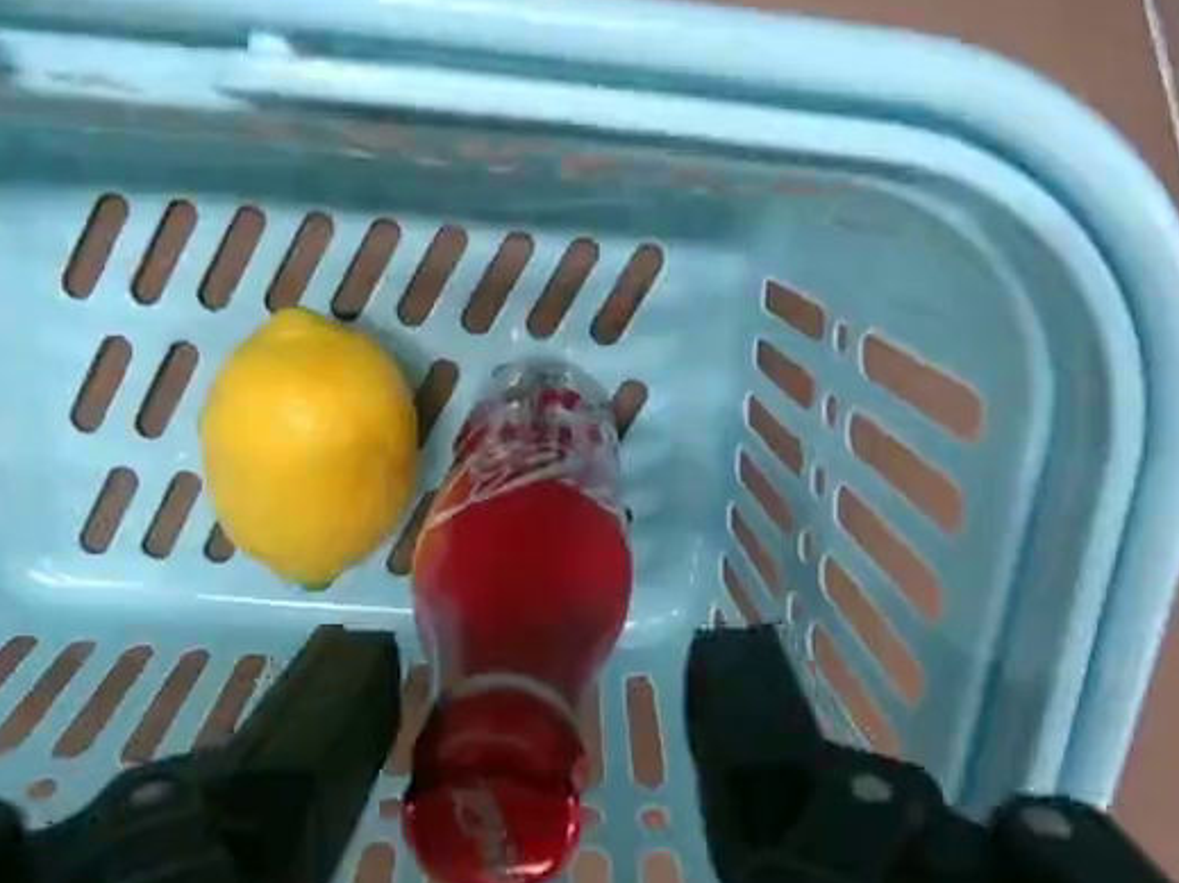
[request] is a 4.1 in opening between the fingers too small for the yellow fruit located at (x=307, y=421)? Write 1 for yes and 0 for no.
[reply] 0
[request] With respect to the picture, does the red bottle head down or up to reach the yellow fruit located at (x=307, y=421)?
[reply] up
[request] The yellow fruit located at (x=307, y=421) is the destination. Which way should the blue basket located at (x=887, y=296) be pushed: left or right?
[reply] left
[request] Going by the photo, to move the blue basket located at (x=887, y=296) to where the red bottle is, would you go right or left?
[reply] left
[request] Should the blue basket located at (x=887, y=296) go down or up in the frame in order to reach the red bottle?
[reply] down
